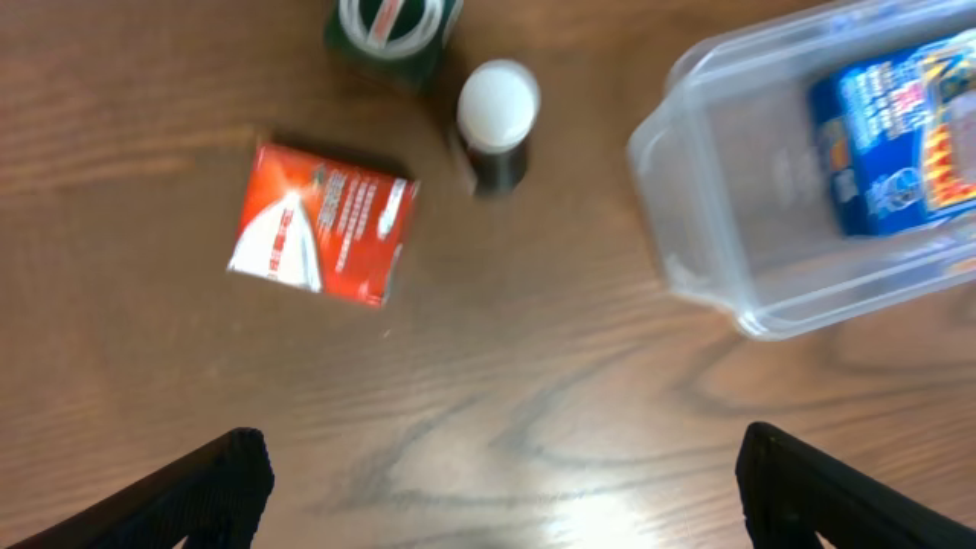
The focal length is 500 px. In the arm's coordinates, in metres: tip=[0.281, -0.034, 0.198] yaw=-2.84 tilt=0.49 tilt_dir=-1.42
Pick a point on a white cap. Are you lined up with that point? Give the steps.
White cap: at (499, 93)
Where the gripper would land: (463, 339)
Error right in the image ≈ 0.011 m
Error up in the image ≈ 0.106 m
Image right, in the arm's axes = (cos(yaw), sin(yaw)) = (cos(-2.84), sin(-2.84)) = (-0.955, -0.297)
Image up, in the arm's axes = (-sin(yaw), cos(yaw)) = (0.297, -0.955)
Move = error right * image right + error up * image up = 0.011 * (-0.955, -0.297) + 0.106 * (0.297, -0.955) = (0.021, -0.104) m
Goal = tip + move = (0.281, -0.034) + (0.021, -0.104) = (0.302, -0.138) m
Distance to move = sqrt(0.021^2 + (-0.104)^2) = 0.106 m
Lined up (within 0.02 m)? 0.106 >= 0.02, so no
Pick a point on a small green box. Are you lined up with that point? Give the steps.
Small green box: at (388, 32)
Where the gripper would land: (463, 339)
Error right in the image ≈ -0.043 m
Error up in the image ≈ 0.172 m
Image right, in the arm's axes = (cos(yaw), sin(yaw)) = (cos(-2.84), sin(-2.84)) = (-0.955, -0.297)
Image up, in the arm's axes = (-sin(yaw), cos(yaw)) = (0.297, -0.955)
Move = error right * image right + error up * image up = -0.043 * (-0.955, -0.297) + 0.172 * (0.297, -0.955) = (0.092, -0.151) m
Goal = tip + move = (0.281, -0.034) + (0.092, -0.151) = (0.373, -0.185) m
Distance to move = sqrt(0.092^2 + (-0.151)^2) = 0.177 m
Lined up (within 0.02 m)? 0.177 >= 0.02, so no
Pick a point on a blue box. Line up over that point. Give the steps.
Blue box: at (882, 99)
Where the gripper would land: (463, 339)
Error right in the image ≈ 0.236 m
Error up in the image ≈ 0.140 m
Image right, in the arm's axes = (cos(yaw), sin(yaw)) = (cos(-2.84), sin(-2.84)) = (-0.955, -0.297)
Image up, in the arm's axes = (-sin(yaw), cos(yaw)) = (0.297, -0.955)
Move = error right * image right + error up * image up = 0.236 * (-0.955, -0.297) + 0.140 * (0.297, -0.955) = (-0.184, -0.204) m
Goal = tip + move = (0.281, -0.034) + (-0.184, -0.204) = (0.097, -0.238) m
Distance to move = sqrt((-0.184)^2 + (-0.204)^2) = 0.275 m
Lined up to begin with (within 0.02 m)? 0.275 >= 0.02, so no
